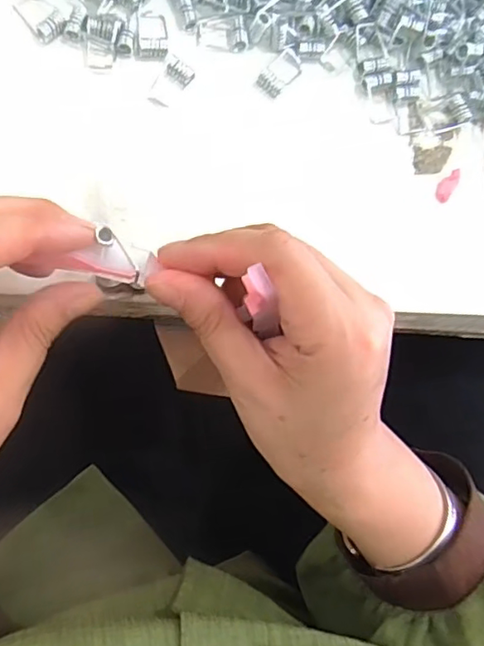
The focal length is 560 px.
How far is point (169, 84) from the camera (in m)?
0.256
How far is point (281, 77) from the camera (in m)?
0.262
